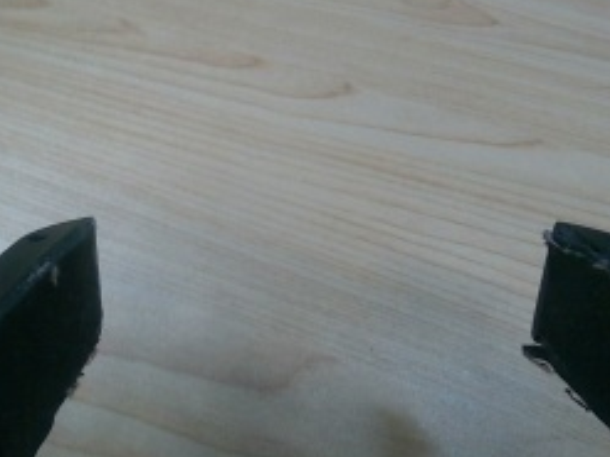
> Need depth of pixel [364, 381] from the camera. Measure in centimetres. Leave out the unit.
13.0
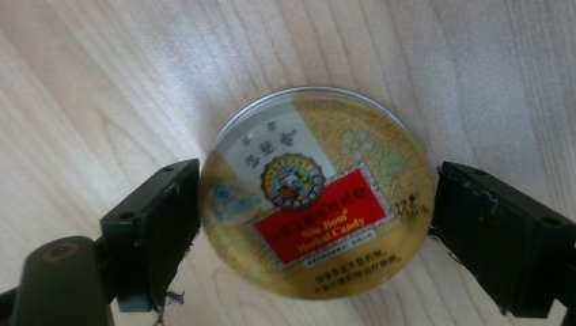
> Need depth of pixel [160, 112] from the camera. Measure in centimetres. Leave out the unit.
10.4
